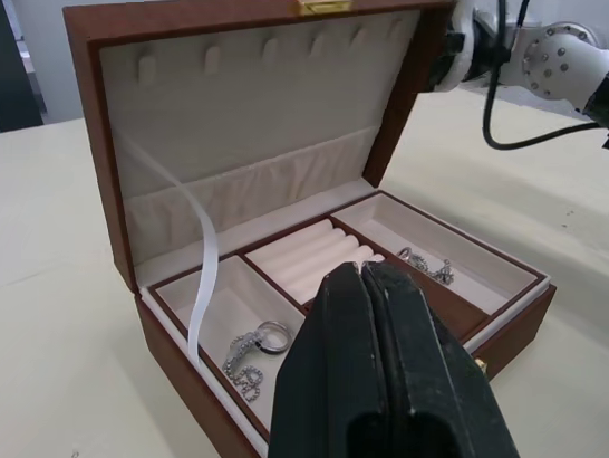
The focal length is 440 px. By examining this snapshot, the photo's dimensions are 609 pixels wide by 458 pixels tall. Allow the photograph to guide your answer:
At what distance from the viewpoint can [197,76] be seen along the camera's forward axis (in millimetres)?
243

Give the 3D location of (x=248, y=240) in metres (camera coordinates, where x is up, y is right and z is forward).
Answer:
(-0.009, -0.042, 0.336)

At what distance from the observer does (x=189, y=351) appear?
0.245m

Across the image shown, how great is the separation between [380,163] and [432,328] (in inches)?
13.37

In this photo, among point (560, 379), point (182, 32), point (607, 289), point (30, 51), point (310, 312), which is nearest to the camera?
point (310, 312)

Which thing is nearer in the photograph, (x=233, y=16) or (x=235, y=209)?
(x=233, y=16)

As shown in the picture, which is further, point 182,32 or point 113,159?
point 113,159

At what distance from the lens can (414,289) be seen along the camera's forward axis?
0.251ft

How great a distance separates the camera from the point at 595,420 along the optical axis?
11.05 inches

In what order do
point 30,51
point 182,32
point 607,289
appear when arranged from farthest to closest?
1. point 30,51
2. point 607,289
3. point 182,32

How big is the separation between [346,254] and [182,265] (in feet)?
0.389

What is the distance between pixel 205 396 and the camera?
22.9 cm

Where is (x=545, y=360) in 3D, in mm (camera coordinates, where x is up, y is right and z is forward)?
(-99, 183, 321)

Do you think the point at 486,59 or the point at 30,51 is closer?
the point at 486,59

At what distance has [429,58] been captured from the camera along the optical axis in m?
0.325

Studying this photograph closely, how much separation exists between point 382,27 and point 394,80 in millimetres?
57

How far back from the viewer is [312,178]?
378 mm

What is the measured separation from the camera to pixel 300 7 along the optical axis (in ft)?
0.751

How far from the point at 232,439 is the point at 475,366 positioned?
18.3 cm

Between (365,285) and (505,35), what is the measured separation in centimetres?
34.6

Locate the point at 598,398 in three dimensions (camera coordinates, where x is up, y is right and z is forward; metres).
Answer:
(-0.118, 0.205, 0.294)

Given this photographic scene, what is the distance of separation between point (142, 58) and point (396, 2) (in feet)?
0.505

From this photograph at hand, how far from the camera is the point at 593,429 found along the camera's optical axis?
0.904 ft
